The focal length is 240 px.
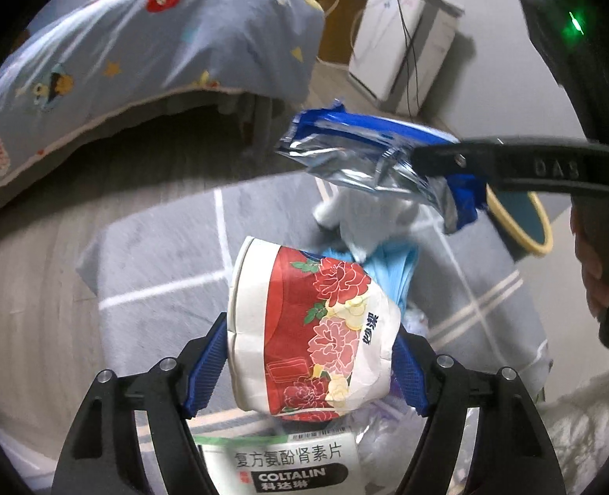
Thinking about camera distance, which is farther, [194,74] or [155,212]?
[194,74]

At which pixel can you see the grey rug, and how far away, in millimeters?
(159, 268), 196 millimeters

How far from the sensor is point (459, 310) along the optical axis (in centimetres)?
22.3

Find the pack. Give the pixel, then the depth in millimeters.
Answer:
(359, 155), 158 millimeters

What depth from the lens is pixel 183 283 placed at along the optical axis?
195 mm

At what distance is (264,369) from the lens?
0.10 m

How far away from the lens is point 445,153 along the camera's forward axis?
10.5 cm

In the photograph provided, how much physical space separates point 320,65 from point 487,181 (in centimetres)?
145.9

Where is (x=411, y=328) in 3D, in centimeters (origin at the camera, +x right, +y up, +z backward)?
(9.8, -7.4, -19.7)

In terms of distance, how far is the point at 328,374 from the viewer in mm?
100

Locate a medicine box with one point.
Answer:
(292,464)

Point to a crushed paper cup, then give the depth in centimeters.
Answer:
(308,308), 10.5 centimeters

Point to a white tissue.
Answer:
(370, 213)

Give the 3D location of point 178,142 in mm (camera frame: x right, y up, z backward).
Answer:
(-380, 318, -608)

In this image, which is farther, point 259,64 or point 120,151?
point 120,151

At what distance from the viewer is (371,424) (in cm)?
15.6

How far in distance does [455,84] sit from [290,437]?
3.995 feet

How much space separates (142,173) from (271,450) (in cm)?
68.4

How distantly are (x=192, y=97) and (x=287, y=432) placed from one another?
62.3 centimetres

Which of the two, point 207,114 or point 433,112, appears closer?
point 207,114

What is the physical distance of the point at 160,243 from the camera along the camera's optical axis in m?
0.21

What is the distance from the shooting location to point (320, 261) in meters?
0.11
